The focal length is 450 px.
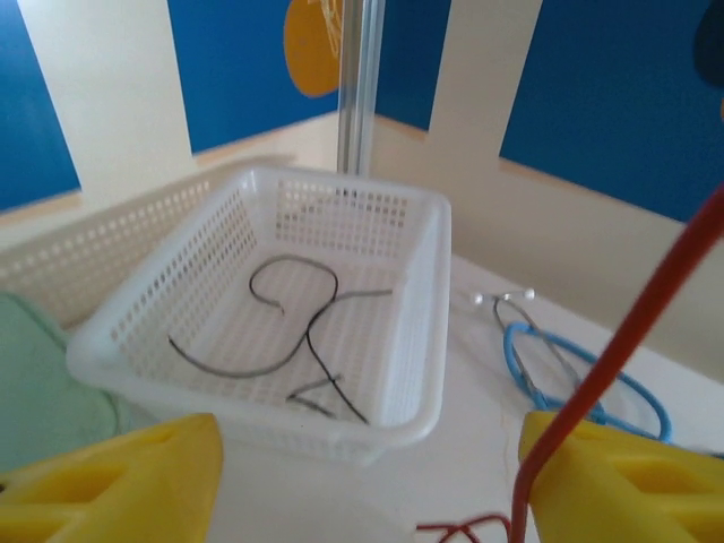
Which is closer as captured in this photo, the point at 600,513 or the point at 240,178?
the point at 600,513

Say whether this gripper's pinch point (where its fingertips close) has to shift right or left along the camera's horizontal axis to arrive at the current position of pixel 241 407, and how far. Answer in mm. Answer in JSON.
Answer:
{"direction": "left", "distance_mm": 79}

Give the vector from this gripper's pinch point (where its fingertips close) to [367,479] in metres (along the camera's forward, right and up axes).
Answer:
(0.263, 0.002, -0.133)

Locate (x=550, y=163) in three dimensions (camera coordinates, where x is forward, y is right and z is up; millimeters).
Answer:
(548, 232, 133)

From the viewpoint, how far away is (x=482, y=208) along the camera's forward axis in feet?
2.086

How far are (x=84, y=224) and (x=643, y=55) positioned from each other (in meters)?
0.595

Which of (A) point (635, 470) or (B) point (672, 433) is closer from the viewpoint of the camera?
(A) point (635, 470)

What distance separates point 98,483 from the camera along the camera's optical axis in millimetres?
73

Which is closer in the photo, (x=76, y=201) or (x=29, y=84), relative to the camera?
(x=29, y=84)

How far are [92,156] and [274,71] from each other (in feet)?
0.791

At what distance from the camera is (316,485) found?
0.349 m

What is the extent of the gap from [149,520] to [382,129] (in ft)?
2.216

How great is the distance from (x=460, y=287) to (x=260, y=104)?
343 millimetres

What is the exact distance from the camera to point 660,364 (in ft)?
1.580

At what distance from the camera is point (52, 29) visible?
0.363 m

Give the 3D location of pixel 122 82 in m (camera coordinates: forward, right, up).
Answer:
(0.422, -0.230, 0.181)

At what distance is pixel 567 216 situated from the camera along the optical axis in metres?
0.562

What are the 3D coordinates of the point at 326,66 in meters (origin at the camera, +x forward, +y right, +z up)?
(0.619, -0.051, 0.286)

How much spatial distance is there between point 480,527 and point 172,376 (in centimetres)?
28.7

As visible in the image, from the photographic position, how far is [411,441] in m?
0.275

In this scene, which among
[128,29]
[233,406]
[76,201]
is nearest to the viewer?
[233,406]

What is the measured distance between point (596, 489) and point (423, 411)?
0.764 ft

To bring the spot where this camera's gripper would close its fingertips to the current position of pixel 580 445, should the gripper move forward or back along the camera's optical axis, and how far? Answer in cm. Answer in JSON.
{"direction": "back", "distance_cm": 2.0}

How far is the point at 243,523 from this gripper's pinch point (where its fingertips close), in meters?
0.289

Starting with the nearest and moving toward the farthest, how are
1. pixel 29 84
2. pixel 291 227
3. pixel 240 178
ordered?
pixel 29 84 < pixel 240 178 < pixel 291 227

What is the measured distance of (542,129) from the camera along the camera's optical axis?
1.763 feet

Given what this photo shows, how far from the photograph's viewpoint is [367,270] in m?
0.562
